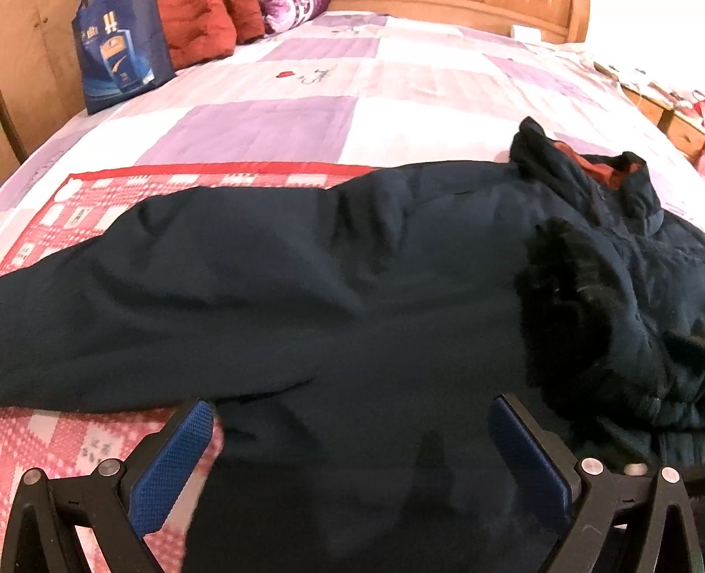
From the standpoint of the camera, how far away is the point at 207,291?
14.0 cm

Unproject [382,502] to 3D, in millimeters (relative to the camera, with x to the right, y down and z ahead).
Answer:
(15, 91, 95)

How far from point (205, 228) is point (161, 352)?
75mm

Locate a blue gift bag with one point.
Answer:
[119,53]

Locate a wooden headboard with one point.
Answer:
[461, 12]

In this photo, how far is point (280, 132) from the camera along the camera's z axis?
0.29 m

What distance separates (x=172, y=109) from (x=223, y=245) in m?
0.43

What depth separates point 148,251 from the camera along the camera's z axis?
0.474ft

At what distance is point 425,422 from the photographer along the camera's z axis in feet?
0.38

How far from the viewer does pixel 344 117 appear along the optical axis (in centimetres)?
30.8

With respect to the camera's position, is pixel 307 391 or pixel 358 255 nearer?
pixel 307 391

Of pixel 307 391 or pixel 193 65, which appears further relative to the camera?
pixel 193 65

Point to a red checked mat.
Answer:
(78, 215)

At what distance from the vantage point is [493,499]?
92mm

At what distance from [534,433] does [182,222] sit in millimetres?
199

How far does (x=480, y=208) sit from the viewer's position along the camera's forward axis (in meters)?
0.18

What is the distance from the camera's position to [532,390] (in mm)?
120

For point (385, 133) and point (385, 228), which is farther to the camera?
point (385, 133)

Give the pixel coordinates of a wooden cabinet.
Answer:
(678, 128)

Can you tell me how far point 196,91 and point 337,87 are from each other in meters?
0.28

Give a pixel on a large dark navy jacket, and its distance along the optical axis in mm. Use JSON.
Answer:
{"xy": [309, 281], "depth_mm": 145}

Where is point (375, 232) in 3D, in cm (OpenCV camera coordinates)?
(1.7, -3.4, 17.8)
